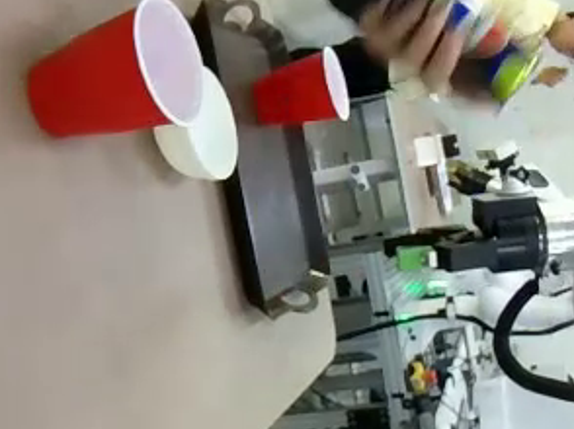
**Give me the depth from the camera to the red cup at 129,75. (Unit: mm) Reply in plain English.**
From the viewpoint of this photo, the red cup at 129,75 is 446mm away.

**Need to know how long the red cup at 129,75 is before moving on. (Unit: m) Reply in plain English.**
The overall length of the red cup at 129,75 works out to 0.133m.

